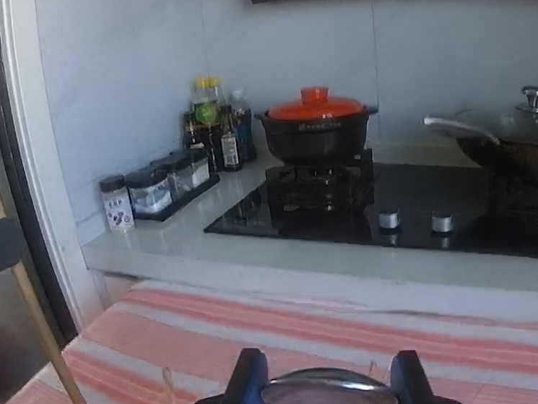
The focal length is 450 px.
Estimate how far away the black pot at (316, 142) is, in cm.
89.1
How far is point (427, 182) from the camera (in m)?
0.94
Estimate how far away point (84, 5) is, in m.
0.70
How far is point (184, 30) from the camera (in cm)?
103.4
